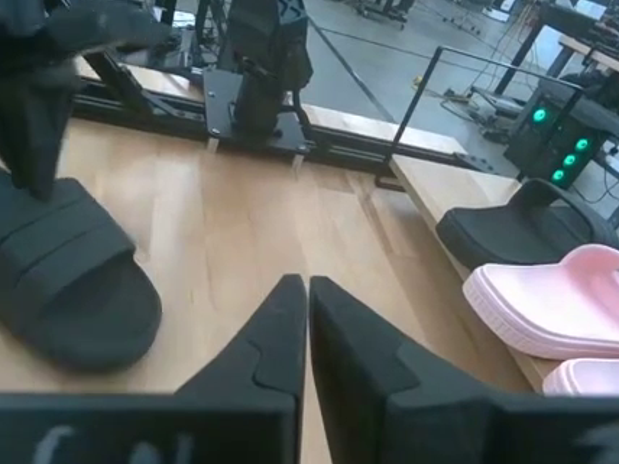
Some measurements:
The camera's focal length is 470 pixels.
1. Can you tell how far the point at 373,350 is from the camera? Round it.
Depth: 3 inches.
2. the depth at the point at 606,6? Round it.
Approximately 142 inches.
3. How far into the scene is the point at 321,113, counting from the camera? Round it.
The depth is 28 inches.
4. Quick one: depth of the point at 592,333? Round it.
Approximately 15 inches.
5. Estimate the camera's range to the point at 16,263. Round it.
I'd estimate 10 inches.
6. From the viewpoint of this shot, is the point at 58,214 under 28 inches away? Write 1 for yes and 0 for no.
1
